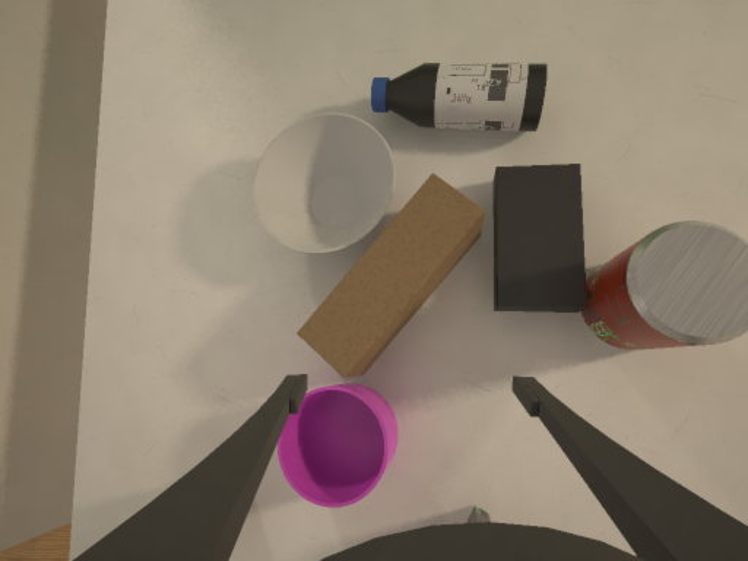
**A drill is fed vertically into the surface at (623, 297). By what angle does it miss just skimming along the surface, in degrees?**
1

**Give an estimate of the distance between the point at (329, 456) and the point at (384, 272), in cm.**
17.2

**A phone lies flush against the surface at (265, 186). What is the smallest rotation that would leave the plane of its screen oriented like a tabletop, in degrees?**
61

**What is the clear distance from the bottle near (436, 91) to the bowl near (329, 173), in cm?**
3.0

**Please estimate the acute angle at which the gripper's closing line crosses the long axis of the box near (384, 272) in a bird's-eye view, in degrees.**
49

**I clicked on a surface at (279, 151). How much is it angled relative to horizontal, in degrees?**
61

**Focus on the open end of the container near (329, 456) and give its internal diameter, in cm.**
8.0

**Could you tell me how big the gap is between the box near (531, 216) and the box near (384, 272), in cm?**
1.1

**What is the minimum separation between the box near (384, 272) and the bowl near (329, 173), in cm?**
1.4

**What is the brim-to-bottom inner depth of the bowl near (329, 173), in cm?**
4.9

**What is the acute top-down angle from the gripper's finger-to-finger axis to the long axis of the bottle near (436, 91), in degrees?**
8

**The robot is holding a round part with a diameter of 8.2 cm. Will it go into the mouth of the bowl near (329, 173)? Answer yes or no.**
yes

